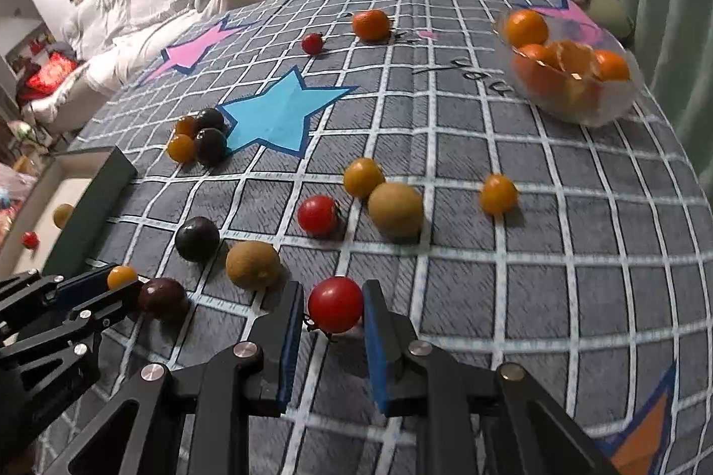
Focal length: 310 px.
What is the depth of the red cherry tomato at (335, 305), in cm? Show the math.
Real span ≈ 2.2 cm
Edges: (335, 276), (335, 334)
Apparent span = 334 − 276 = 58 px
Depth = focal length × real span ÷ apparent span = 310 × 2.2 ÷ 58 = 11.8 cm
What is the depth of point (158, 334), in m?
0.150
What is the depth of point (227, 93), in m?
0.286
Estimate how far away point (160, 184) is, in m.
0.227
